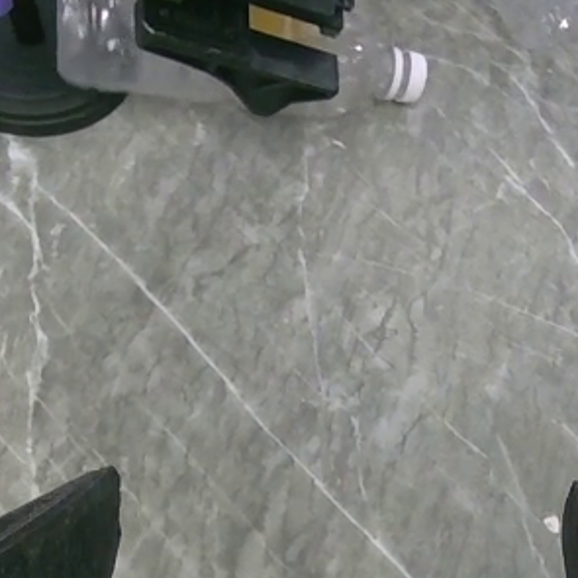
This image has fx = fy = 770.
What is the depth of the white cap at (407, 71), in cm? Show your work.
Actual size ≈ 3.1 cm
Opposite edges: (400, 102), (413, 51)
Size in pixels = √((413 − 400)² + (102 − 51)²) = 53 px
Distance = focal length × actual size ÷ size in pixels = 770 × 3.1 ÷ 53 = 45.0 cm
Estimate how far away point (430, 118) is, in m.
0.499
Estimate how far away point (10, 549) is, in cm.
10.5
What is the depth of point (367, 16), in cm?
52.4
